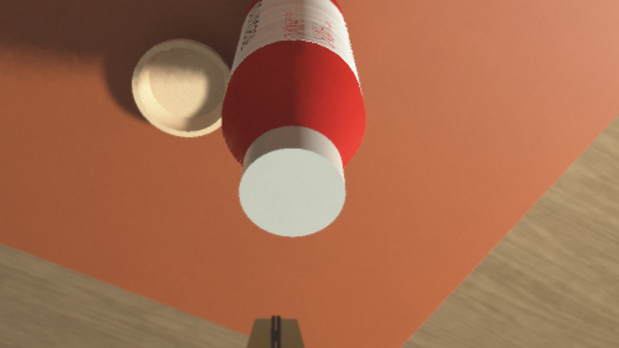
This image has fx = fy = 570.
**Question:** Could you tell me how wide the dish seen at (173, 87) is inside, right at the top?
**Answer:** approximately 4.6 cm

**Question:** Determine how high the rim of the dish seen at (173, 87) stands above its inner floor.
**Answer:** approximately 1.0 cm

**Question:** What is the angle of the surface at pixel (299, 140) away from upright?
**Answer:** approximately 0°

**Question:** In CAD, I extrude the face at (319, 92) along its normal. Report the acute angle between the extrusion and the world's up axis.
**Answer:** approximately 67°

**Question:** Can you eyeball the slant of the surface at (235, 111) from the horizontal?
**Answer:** approximately 67°

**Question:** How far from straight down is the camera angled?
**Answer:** approximately 32°

